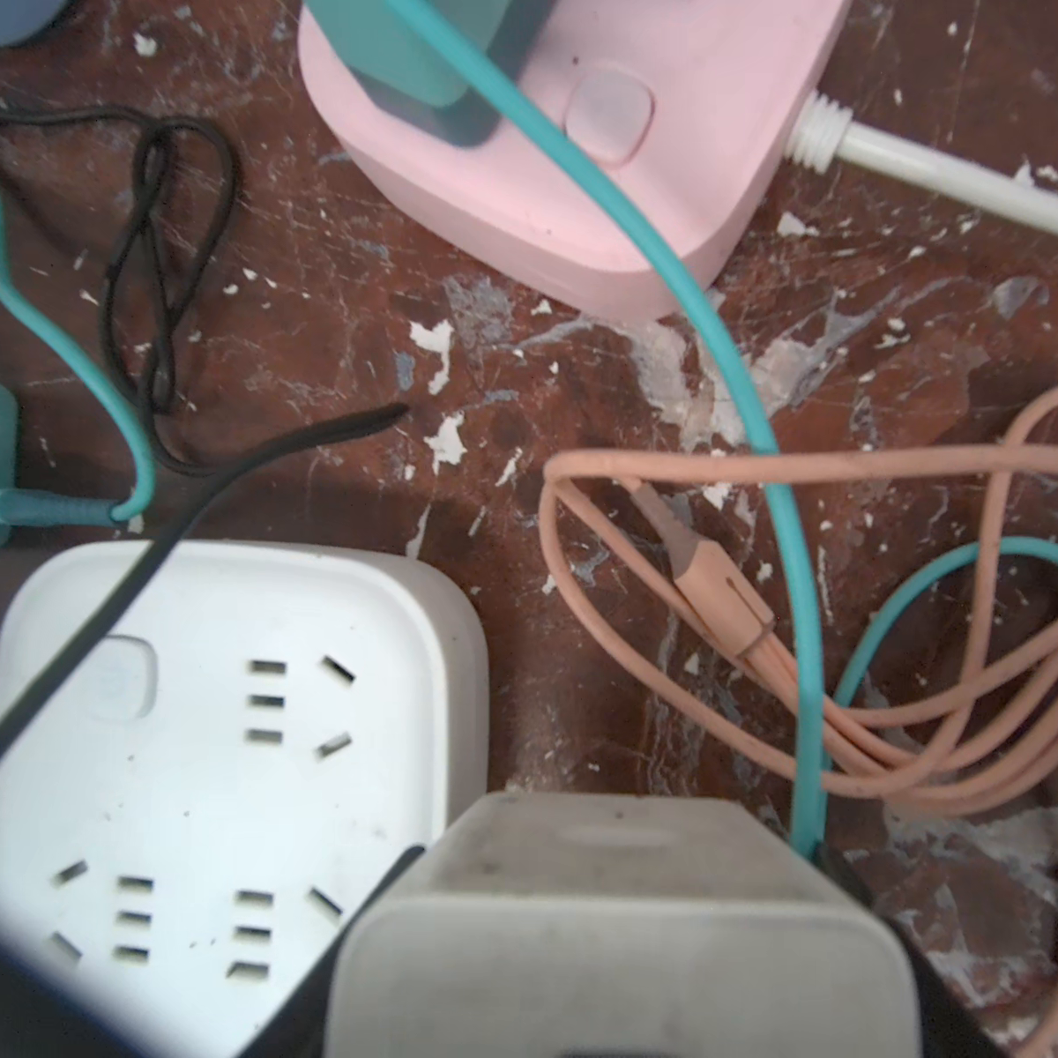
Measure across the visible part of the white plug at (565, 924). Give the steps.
Actual span ≈ 5.1 cm
Opposite edges: (357, 924), (884, 924)
Apparent span = 884 − 357 = 527 px
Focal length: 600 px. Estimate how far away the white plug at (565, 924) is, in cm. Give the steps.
Distance from the camera = focal length × actual span / apparent span = 600 × 5.1 / 527 = 5.8 cm
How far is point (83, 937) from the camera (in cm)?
11.9
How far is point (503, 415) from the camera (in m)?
0.145
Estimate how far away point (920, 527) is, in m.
0.136
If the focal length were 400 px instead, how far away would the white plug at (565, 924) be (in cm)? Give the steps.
Distance from the camera = focal length × actual span / apparent span = 400 × 5.1 / 527 = 3.9 cm
